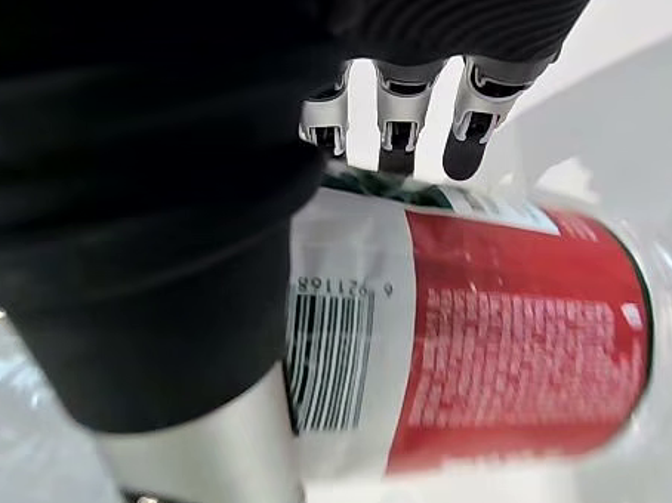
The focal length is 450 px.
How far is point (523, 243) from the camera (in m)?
0.095
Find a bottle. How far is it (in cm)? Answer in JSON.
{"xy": [471, 327], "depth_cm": 8.6}
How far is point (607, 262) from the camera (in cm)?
10.1
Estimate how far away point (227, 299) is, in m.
0.058
